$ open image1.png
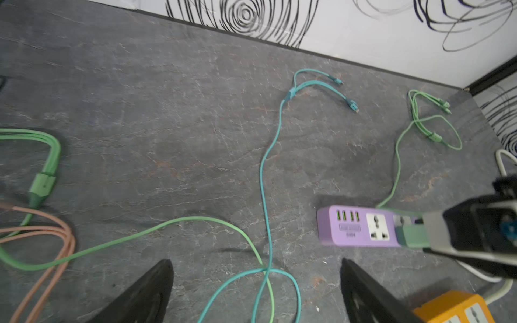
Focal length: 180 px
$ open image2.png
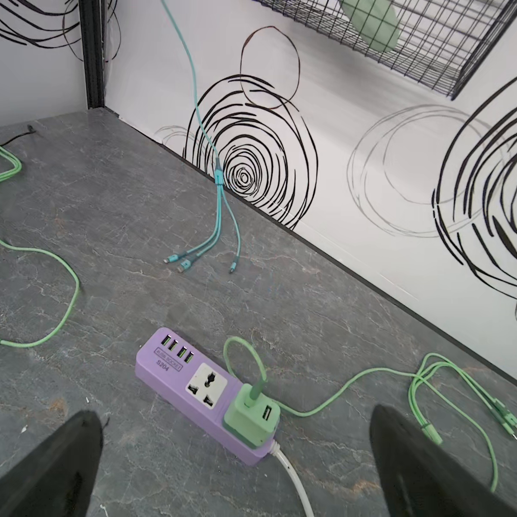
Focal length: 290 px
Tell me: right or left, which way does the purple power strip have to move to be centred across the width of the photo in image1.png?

Left

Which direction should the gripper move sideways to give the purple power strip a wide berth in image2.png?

Right

